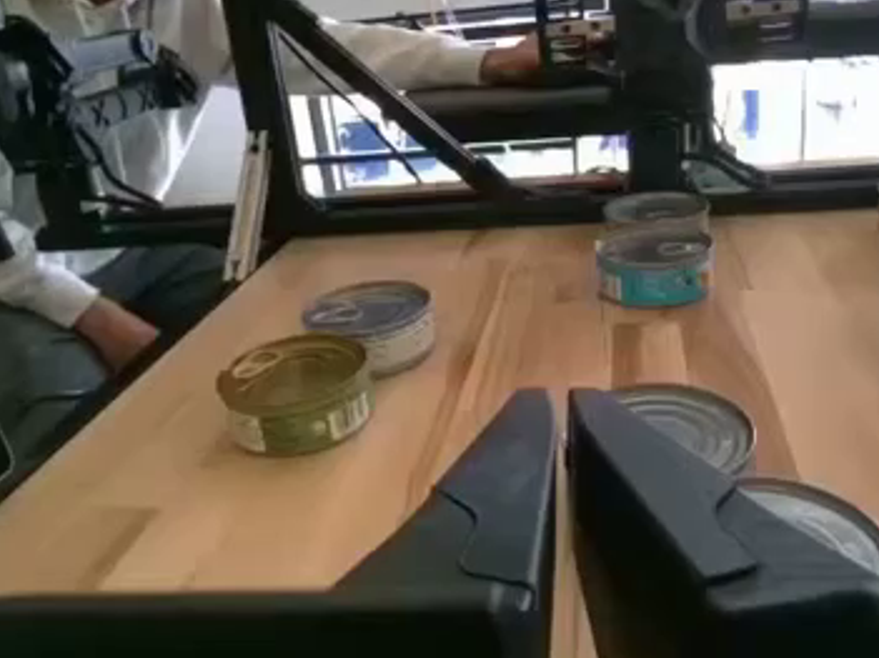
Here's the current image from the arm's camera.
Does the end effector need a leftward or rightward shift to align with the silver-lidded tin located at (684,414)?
right
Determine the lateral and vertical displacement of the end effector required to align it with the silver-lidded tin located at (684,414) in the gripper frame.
right 8.9 cm, down 16.1 cm
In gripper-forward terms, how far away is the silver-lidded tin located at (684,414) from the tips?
about 28.5 cm
